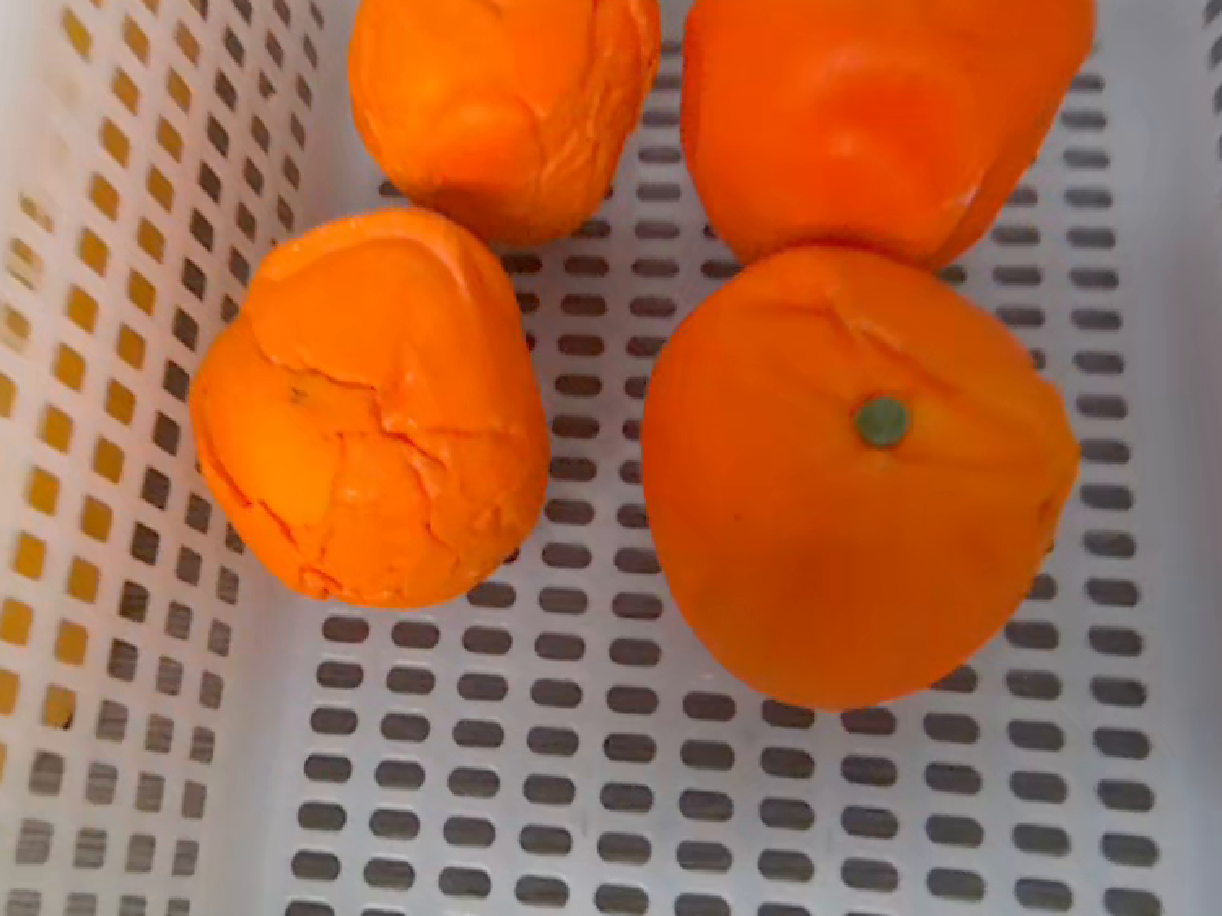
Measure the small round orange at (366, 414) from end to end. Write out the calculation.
Physical size ≈ 6.9 cm
Opposite edges: (322, 227), (412, 607)
Size in the image = √((412 − 322)² + (607 − 227)²) = 391 px
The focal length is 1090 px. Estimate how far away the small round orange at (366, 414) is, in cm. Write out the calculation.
Depth = focal length × physical size ÷ size in the image = 1090 × 6.9 ÷ 391 = 19.2 cm
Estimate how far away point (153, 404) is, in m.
0.21
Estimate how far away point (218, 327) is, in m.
0.23
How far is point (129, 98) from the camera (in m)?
0.20
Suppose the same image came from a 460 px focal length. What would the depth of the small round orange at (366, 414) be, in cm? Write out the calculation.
Depth = focal length × physical size ÷ size in the image = 460 × 6.9 ÷ 391 = 8.1 cm
